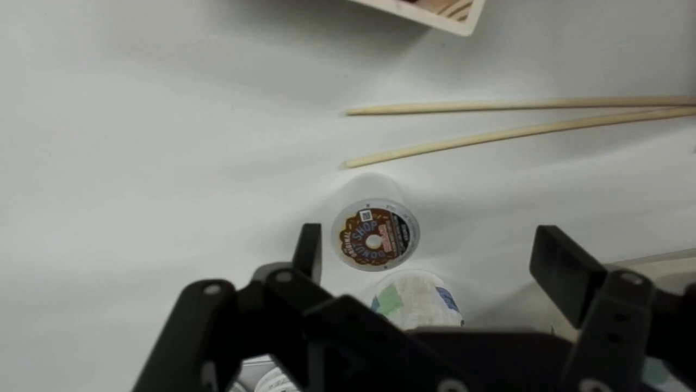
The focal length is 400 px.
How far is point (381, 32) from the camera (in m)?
0.213
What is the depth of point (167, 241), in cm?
27.7
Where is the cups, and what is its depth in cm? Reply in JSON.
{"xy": [416, 300], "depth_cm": 26.0}
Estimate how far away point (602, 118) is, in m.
0.237
